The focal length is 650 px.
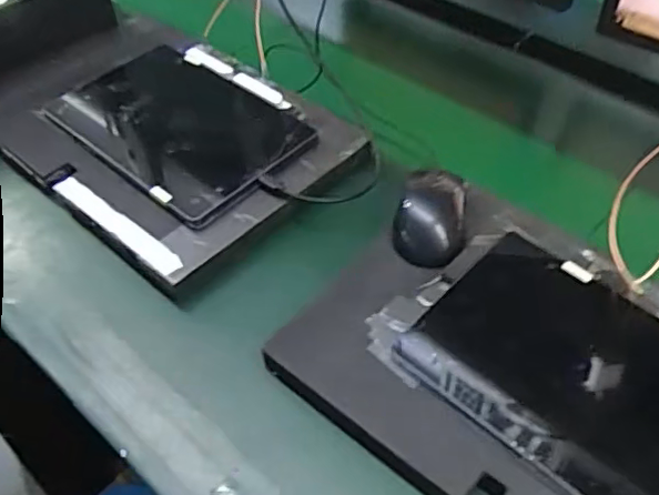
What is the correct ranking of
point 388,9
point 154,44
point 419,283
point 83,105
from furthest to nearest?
point 388,9
point 154,44
point 83,105
point 419,283

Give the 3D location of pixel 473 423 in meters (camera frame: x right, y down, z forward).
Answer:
(0.099, 0.121, 0.444)

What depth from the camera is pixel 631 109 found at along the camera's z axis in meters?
0.795

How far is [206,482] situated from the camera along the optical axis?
45.9 cm

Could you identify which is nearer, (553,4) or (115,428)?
(115,428)

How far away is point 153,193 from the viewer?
1.925ft

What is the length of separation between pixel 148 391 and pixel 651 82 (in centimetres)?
66.1

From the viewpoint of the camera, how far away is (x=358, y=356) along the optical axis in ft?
1.616

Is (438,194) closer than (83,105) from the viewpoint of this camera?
Yes

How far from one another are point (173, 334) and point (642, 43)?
0.619 m

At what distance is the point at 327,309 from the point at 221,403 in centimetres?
11.2

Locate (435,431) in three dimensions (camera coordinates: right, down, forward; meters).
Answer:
(0.073, 0.127, 0.447)

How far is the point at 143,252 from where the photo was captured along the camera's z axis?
0.555 metres

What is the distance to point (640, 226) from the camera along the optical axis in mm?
653

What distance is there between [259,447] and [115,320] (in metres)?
0.164

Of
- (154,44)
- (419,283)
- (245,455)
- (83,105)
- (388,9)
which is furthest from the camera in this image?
(388,9)

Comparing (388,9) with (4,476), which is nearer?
(4,476)

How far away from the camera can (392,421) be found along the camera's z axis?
0.457 meters

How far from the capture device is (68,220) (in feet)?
1.989

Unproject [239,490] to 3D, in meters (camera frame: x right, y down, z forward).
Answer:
(-0.064, 0.171, 0.457)

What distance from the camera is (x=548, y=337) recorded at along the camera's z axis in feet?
2.411

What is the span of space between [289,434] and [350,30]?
676mm

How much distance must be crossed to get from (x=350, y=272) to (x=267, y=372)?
112mm
